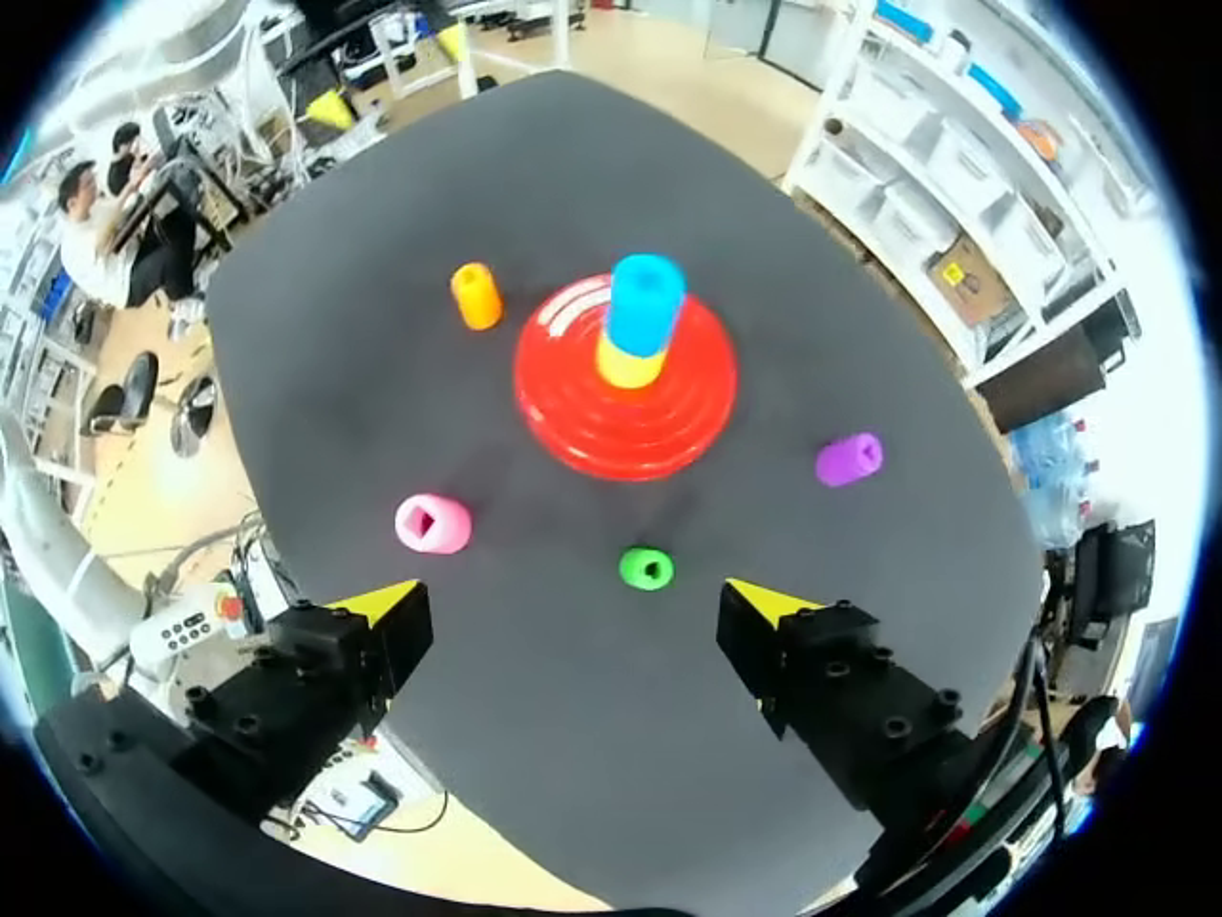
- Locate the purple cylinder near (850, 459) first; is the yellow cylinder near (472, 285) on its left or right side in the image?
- left
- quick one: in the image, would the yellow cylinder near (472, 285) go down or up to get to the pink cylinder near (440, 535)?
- down
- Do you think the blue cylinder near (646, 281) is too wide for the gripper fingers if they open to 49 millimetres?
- nope
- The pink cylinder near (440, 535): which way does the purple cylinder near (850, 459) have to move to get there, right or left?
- left
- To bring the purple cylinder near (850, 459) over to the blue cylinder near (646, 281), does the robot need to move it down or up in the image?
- up
